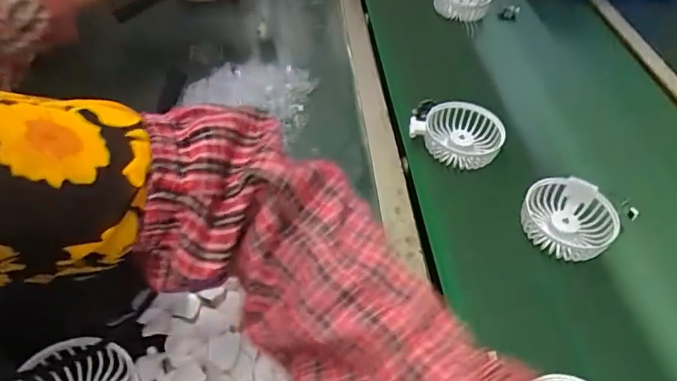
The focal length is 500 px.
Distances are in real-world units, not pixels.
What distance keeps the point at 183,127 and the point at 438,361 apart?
16.7 centimetres

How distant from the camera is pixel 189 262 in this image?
0.24m

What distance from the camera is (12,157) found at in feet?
0.64

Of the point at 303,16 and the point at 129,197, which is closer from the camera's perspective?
the point at 129,197

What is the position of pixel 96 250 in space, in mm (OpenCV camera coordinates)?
(-110, 27, 227)

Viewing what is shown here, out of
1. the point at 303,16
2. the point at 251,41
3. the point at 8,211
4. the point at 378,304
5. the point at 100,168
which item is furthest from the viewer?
the point at 303,16

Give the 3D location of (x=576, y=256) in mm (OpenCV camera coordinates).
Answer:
(226, 63, 476)

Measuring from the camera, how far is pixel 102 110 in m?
0.24

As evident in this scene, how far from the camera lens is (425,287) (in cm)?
24.4

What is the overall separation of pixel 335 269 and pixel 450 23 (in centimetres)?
63.0

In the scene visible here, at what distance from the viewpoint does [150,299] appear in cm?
38.7

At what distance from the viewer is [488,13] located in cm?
76.1

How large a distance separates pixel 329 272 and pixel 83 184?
11.5 cm

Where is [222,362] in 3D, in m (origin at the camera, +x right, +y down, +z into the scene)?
(-0.084, 0.124, 0.360)

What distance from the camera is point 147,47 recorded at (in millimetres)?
667

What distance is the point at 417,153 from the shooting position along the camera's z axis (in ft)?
1.87

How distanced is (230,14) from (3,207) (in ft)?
1.86

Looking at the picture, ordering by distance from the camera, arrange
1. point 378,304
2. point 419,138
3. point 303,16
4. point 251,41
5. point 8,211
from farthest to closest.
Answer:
point 303,16 > point 251,41 > point 419,138 > point 378,304 > point 8,211

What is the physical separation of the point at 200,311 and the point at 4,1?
0.41 meters

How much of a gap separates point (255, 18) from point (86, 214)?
56.2 centimetres

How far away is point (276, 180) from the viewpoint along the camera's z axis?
0.771ft

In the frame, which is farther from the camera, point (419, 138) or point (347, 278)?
point (419, 138)

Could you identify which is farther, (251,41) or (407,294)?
(251,41)
